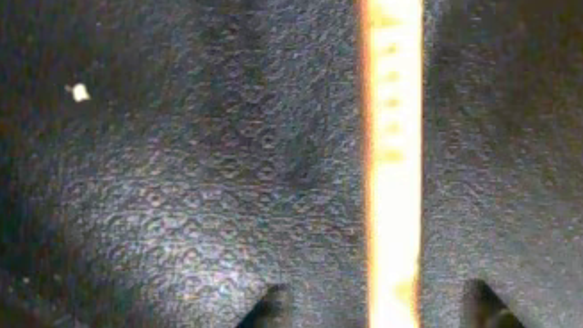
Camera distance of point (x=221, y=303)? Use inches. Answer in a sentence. The estimated depth of point (x=221, y=303) from the camera is 4.9 in.
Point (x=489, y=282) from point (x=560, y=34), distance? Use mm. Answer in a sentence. A string stretched from point (x=489, y=282) to point (x=560, y=34) would measure 54 mm.
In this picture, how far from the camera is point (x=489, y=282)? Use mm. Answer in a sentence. From the viewpoint of this photo, point (x=489, y=282) is 120 mm away.
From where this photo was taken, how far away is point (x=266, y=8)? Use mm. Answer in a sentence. Point (x=266, y=8) lies at roughly 97 mm from the camera.
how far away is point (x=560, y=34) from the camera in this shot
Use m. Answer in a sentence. From the viewpoint of this photo, point (x=560, y=34) is 0.095 m away.
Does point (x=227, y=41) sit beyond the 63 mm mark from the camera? Yes.
